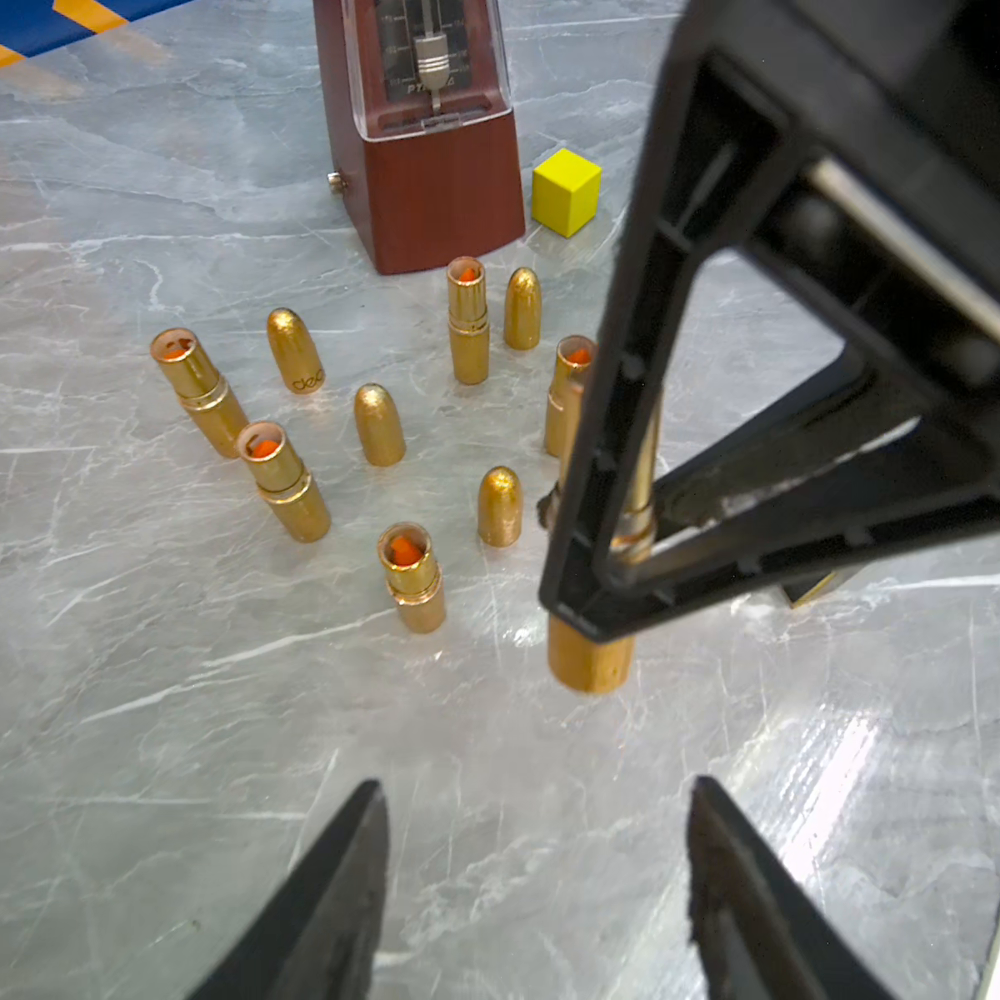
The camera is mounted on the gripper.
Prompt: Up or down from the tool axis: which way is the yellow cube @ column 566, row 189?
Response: up

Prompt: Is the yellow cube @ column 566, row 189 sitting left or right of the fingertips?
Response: right

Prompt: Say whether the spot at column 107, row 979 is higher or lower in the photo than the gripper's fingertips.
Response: lower

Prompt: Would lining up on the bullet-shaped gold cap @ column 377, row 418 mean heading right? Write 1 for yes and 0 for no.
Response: 0

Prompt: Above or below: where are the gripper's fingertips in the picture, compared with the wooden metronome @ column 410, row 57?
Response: below

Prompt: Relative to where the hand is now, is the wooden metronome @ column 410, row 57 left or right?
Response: left

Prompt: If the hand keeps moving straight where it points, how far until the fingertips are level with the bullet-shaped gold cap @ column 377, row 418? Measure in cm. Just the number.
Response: 15.9

